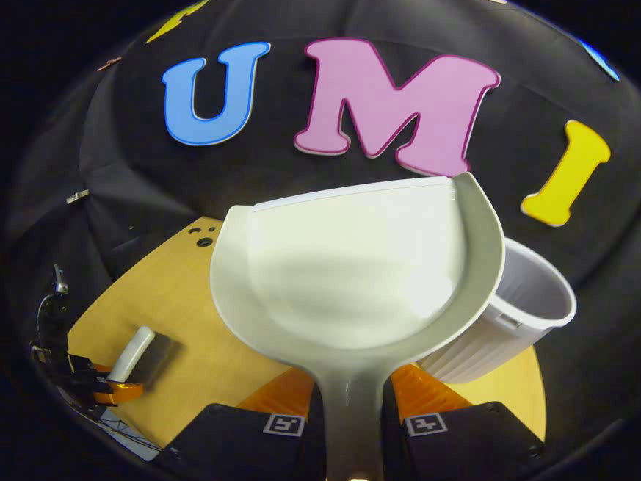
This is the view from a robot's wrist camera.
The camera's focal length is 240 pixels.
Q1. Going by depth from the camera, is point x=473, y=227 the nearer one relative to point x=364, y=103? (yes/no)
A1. Yes.

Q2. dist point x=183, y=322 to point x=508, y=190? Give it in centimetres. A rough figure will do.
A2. 68 centimeters.

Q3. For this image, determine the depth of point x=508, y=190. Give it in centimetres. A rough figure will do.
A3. 32 centimeters.

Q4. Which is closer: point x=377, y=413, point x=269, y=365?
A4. Point x=377, y=413.

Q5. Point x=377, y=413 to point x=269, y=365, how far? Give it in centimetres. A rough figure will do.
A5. 31 centimeters.

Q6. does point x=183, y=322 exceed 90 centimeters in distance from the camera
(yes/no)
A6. No.

